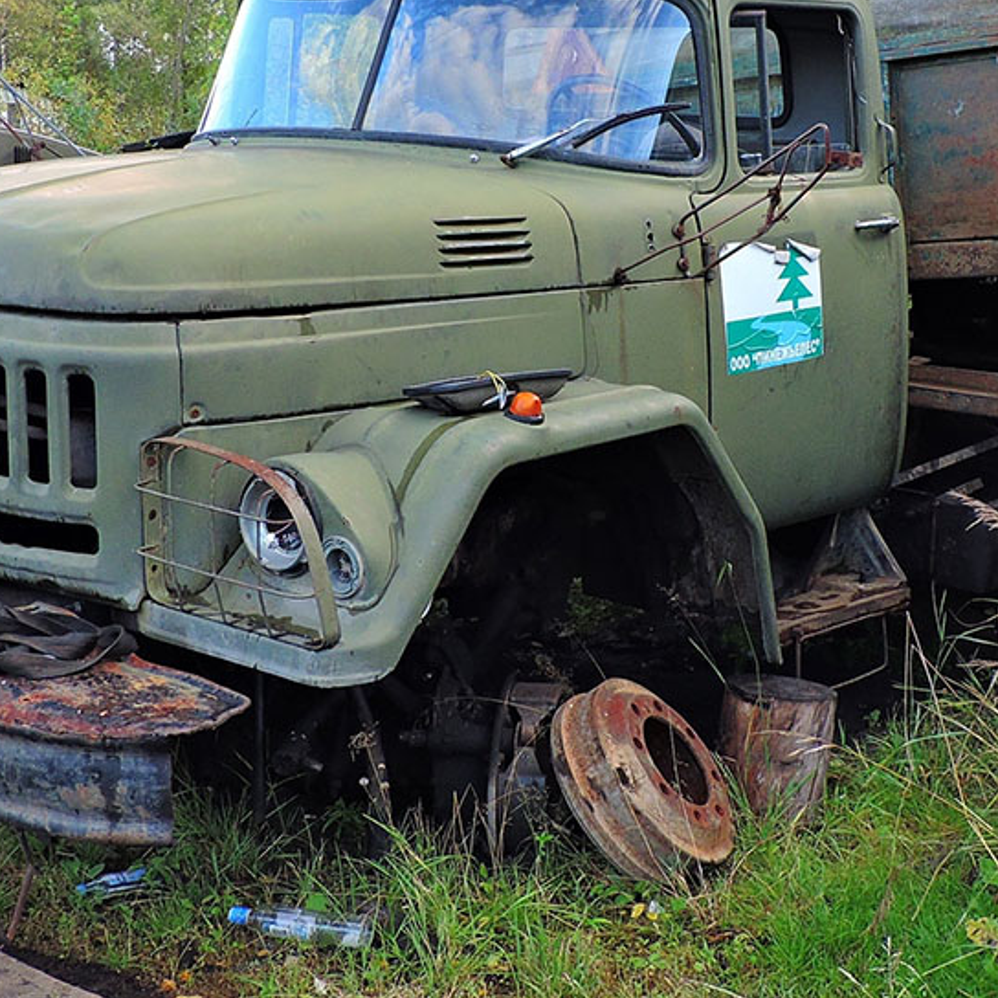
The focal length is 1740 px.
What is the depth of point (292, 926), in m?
3.93
